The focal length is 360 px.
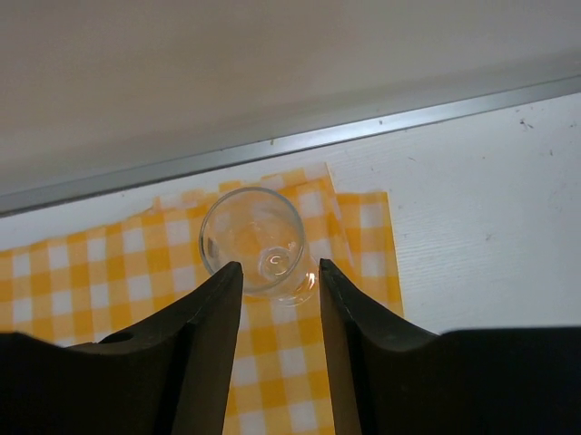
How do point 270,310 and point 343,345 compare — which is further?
point 270,310

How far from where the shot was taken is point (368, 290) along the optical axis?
1.217 feet

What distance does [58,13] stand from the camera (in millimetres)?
215

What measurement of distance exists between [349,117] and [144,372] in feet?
1.345

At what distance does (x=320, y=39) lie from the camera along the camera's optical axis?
28.4cm

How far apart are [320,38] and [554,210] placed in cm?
30.4

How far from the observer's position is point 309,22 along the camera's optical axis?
26.3 centimetres

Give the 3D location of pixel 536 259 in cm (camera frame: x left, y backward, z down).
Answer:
(-25.4, -36.9, 4.1)

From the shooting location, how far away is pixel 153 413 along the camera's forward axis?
60 millimetres

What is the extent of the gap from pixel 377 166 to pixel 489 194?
0.124 m

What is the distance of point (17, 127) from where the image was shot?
0.322 meters

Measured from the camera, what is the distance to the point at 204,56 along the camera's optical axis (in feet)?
0.914

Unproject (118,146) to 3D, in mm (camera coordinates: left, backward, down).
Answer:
(195, -400, -83)

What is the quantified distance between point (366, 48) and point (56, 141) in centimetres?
31.6

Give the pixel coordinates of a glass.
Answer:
(251, 239)

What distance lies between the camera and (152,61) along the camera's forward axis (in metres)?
0.271

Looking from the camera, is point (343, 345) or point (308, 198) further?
point (308, 198)

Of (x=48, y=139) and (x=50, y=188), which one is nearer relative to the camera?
(x=48, y=139)
